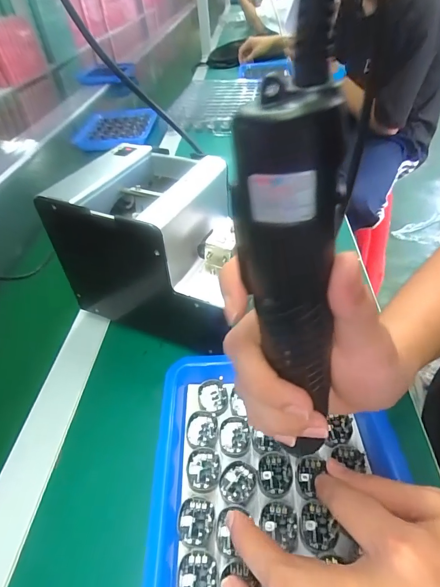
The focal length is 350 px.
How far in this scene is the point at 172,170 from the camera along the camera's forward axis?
36.0 cm

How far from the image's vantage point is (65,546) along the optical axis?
0.259m

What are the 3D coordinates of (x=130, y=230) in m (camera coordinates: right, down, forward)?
(-0.070, -0.050, 0.272)

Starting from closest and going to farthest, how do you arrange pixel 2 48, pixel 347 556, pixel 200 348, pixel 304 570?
1. pixel 304 570
2. pixel 347 556
3. pixel 200 348
4. pixel 2 48

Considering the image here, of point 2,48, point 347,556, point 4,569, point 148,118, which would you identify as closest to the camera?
point 347,556

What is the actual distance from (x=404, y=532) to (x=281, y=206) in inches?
6.16

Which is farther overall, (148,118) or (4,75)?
(4,75)

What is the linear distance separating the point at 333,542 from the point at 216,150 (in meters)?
0.791

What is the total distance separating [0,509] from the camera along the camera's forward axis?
10.64 inches

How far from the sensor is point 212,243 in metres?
0.305

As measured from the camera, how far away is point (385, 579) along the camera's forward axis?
5.99 inches

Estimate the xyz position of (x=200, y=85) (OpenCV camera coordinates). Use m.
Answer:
(-0.059, -0.627, 1.033)

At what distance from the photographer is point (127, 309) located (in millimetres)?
397

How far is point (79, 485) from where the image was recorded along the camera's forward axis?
292mm

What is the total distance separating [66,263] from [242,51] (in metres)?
1.272

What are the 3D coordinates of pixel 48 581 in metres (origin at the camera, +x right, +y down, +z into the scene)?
(-0.117, 0.196, 0.242)

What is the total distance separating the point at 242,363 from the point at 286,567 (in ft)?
0.313

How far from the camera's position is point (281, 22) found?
2020mm

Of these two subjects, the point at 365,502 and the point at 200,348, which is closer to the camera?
the point at 365,502

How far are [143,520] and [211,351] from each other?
145mm

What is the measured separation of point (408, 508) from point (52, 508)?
25.3 centimetres

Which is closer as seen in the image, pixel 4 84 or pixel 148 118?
pixel 148 118

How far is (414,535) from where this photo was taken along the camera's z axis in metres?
0.155
